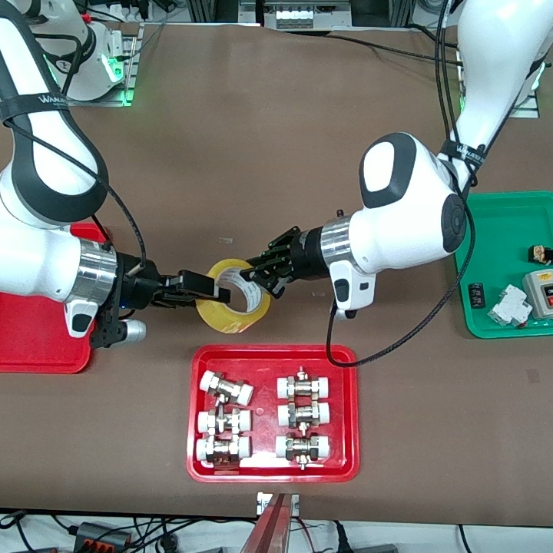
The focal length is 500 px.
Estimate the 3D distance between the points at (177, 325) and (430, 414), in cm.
56.2
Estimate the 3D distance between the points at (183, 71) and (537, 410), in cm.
115.7
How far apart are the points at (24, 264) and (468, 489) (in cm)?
87.8
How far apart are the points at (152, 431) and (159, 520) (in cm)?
16.6
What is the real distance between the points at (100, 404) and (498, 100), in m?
0.905
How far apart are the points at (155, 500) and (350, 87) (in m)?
1.042
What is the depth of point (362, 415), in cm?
101.9
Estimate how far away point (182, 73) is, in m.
1.302
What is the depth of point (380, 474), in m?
0.990
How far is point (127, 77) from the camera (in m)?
1.298
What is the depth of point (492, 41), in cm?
60.3
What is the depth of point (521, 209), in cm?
116.4
